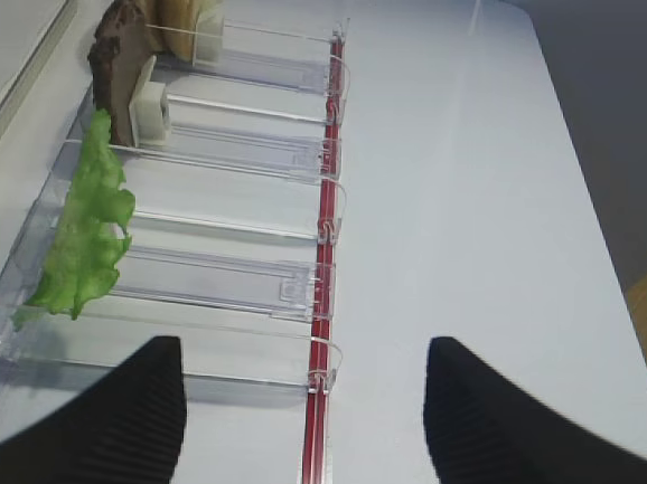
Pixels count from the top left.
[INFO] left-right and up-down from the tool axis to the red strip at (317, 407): Right by 0.6 centimeters / down by 11.8 centimeters.
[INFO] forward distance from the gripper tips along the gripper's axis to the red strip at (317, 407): 13.7 centimeters.
